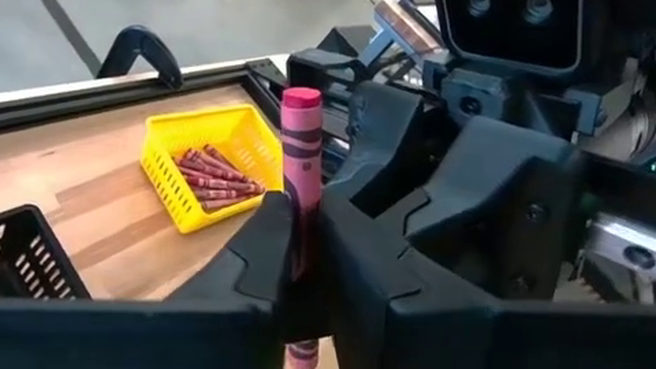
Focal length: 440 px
The reddish-pink crayon at (301, 134) is the target. How far do I shift sideways and vertically to align?
A: left 3 mm; up 24 mm B: left 3 mm; down 24 mm
A
Say whether the yellow bin at (204, 167) is left of the gripper.
A: Yes B: No
A
how far is the yellow bin at (204, 167) in front of gripper along the direction its pointing
A: 568 mm B: 343 mm
B
